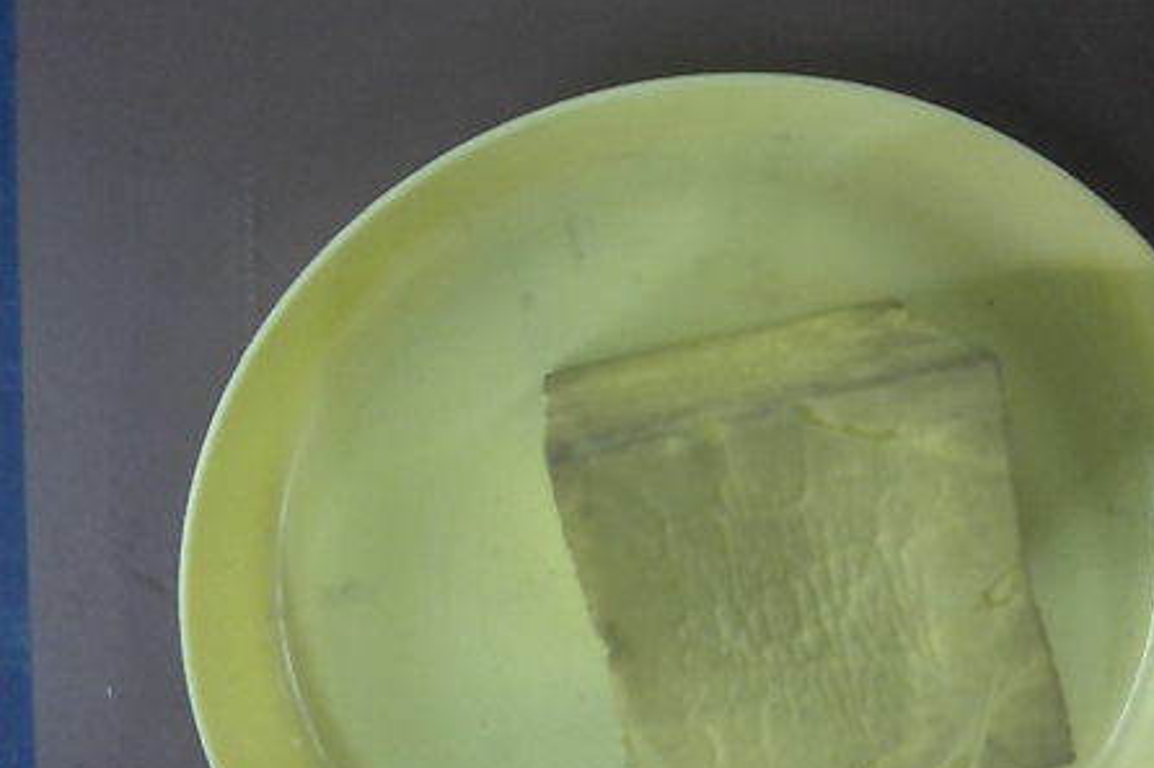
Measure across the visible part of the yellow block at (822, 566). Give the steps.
True size ~ 5.7 cm
Opposite edges: (590, 616), (1020, 524)
Size in pixels = sqrt((1020 - 590)**2 + (616 - 524)**2) = 440 px
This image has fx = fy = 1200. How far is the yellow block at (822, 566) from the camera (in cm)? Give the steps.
Depth = focal length * true size / size in pixels = 1200 * 5.7 / 440 = 15.5 cm
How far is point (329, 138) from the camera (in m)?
0.20
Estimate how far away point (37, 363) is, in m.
0.21
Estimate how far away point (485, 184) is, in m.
0.19
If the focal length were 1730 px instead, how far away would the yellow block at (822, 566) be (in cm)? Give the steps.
Depth = focal length * true size / size in pixels = 1730 * 5.7 / 440 = 22.4 cm
